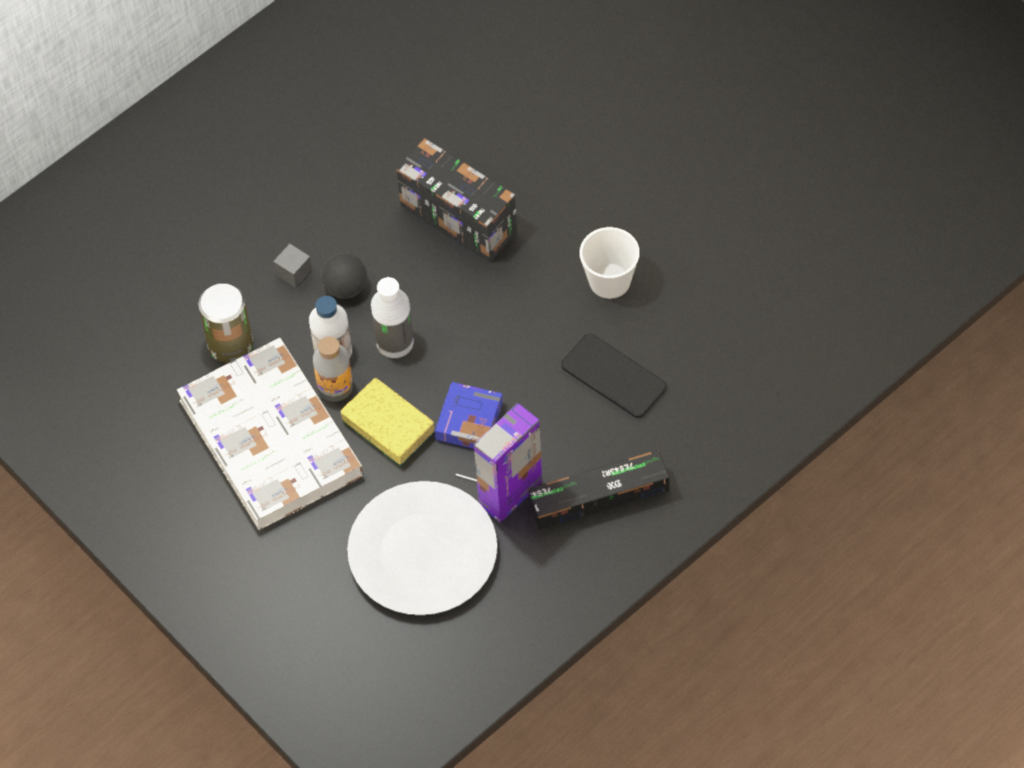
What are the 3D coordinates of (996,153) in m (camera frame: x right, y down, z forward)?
(0.723, -0.344, 4.806)

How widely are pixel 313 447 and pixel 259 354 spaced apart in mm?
175

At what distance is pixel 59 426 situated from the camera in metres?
4.624

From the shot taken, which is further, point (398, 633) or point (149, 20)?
point (149, 20)

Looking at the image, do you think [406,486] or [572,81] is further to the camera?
[572,81]

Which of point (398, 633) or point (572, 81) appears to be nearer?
point (398, 633)

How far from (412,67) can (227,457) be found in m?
0.736

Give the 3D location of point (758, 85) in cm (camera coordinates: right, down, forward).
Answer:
(37.3, -45.2, 488.2)

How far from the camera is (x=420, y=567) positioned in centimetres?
448.7

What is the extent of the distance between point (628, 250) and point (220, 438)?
2.142ft

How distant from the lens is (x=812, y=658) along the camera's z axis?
16.614 ft

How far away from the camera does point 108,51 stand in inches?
187.45

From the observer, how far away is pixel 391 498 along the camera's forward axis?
4.532 metres

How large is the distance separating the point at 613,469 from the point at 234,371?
1.865 feet

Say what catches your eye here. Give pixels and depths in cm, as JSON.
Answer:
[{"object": "can", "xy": [225, 322], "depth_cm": 456.5}]

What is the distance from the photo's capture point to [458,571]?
4482 mm

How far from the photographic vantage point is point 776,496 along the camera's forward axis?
5.210m

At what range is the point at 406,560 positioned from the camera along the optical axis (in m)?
4.493
